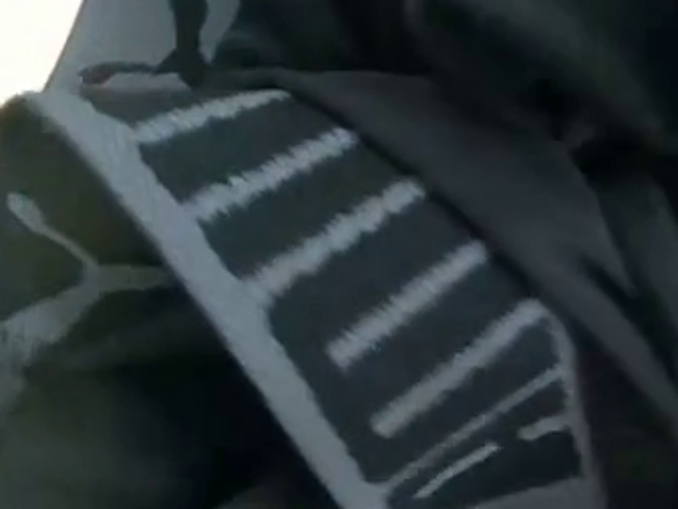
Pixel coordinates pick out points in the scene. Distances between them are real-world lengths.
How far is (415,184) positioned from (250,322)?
0.03 metres

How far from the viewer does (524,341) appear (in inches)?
3.21

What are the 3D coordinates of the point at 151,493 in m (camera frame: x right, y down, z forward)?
(-0.026, 0.034, 0.096)

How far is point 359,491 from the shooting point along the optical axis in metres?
0.07

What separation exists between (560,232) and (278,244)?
0.04m

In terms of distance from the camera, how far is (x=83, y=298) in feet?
0.31

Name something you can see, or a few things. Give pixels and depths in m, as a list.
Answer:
- grey lettered waistband (391,353): 0.080 m

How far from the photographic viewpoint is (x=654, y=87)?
82mm

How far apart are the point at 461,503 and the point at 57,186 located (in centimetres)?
6.4

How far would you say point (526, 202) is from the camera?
8.5 centimetres

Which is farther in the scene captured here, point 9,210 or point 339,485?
point 9,210

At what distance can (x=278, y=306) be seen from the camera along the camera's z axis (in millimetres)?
79

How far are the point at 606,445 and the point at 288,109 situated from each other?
0.199ft

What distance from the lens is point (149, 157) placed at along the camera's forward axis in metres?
0.08

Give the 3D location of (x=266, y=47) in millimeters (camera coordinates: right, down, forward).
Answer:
(-10, -31, 103)

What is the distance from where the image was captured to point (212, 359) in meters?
0.09
